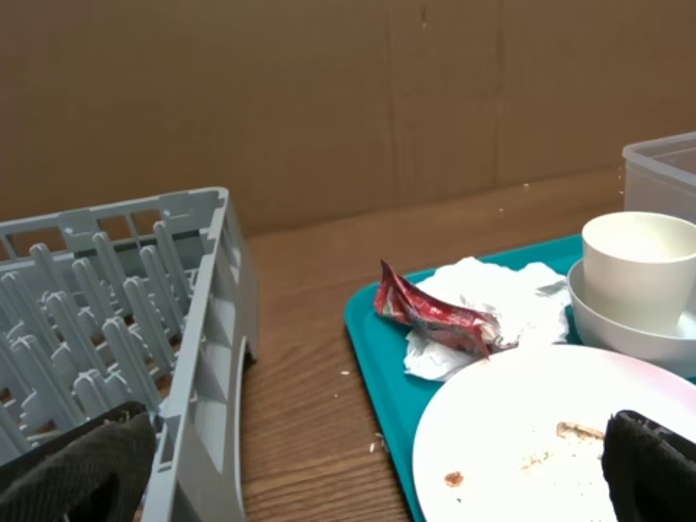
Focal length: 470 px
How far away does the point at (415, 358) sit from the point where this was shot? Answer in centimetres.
34.7 centimeters
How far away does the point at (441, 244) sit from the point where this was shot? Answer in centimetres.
53.2 centimeters
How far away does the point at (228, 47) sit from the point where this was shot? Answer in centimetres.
51.5 centimeters
